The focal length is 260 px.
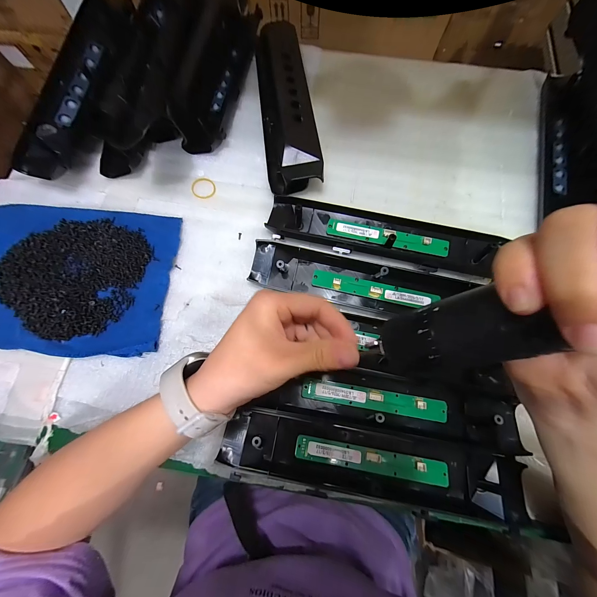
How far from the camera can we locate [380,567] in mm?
307

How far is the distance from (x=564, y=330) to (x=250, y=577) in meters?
0.308

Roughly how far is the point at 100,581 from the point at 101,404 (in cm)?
14.4

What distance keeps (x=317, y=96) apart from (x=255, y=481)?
48.4 cm

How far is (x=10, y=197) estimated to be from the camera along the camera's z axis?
0.321 meters

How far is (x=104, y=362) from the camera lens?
277 millimetres

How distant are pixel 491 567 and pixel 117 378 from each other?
3.384ft

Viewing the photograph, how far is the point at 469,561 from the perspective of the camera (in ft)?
2.305

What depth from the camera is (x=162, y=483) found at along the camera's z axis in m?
0.937

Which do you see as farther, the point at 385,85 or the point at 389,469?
the point at 385,85

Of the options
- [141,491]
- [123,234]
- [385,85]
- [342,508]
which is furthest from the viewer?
[141,491]

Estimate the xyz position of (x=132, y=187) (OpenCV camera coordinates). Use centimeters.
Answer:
(-20.9, -14.1, 33.3)

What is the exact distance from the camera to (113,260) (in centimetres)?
29.0

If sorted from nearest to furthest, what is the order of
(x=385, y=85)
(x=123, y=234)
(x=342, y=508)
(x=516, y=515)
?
1. (x=516, y=515)
2. (x=123, y=234)
3. (x=342, y=508)
4. (x=385, y=85)

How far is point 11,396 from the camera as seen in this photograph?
26.7 centimetres

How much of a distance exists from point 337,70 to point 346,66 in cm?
1.8

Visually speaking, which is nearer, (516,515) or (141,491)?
(516,515)

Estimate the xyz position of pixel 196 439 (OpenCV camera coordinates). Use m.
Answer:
(-0.099, 0.136, 0.253)

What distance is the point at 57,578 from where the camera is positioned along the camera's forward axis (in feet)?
0.634

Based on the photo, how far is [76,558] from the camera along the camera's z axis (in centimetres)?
20.7

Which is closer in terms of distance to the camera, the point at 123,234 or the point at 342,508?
the point at 123,234

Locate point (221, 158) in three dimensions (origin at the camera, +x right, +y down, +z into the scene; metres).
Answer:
(-0.100, -0.183, 0.344)

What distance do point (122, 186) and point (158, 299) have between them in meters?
0.164
